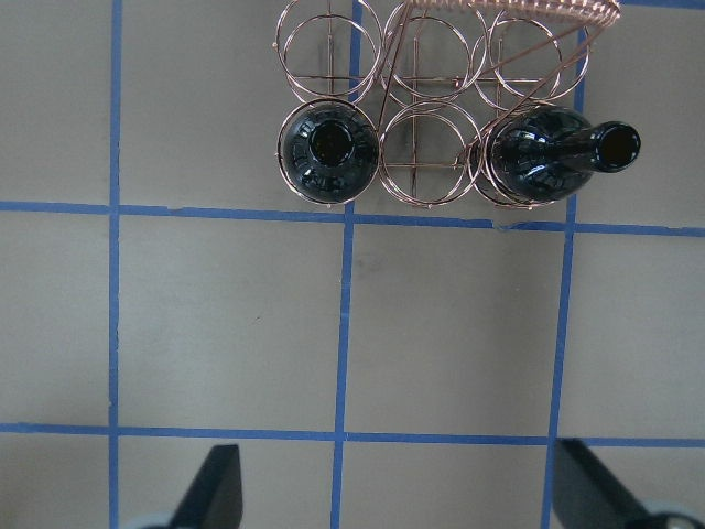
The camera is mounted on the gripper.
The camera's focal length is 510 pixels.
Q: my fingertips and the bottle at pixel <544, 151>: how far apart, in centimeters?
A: 26.6 centimeters
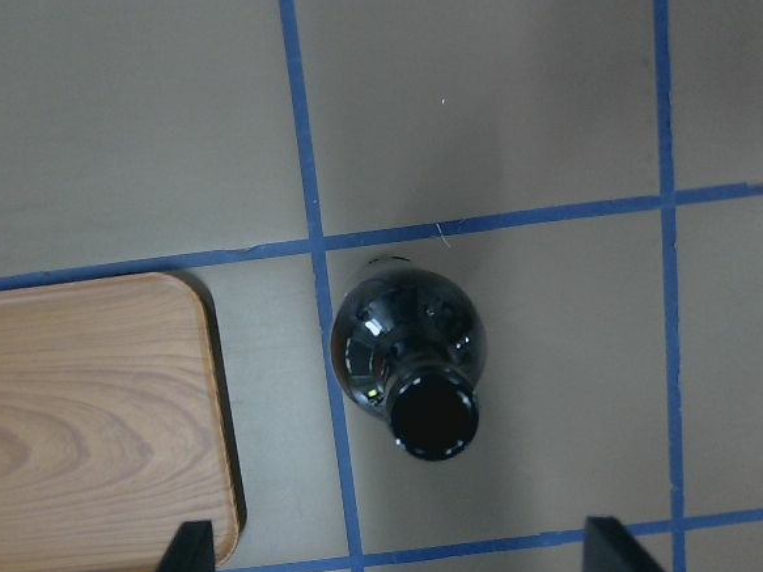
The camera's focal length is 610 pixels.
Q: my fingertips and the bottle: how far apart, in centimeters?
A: 10.9 centimeters
